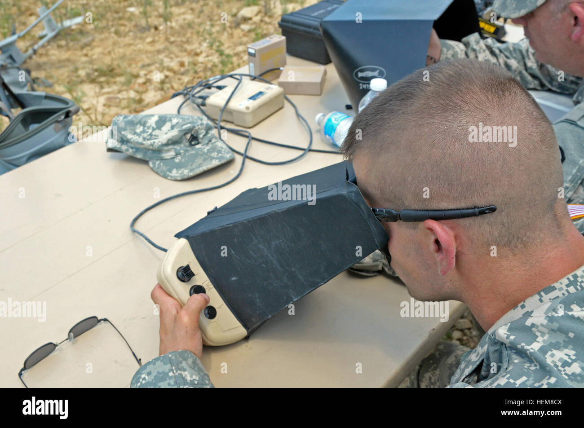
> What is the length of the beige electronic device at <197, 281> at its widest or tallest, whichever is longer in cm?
15.0 cm.
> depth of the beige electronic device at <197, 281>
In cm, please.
96.8 cm.
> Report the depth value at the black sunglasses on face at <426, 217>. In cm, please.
81.5 cm.
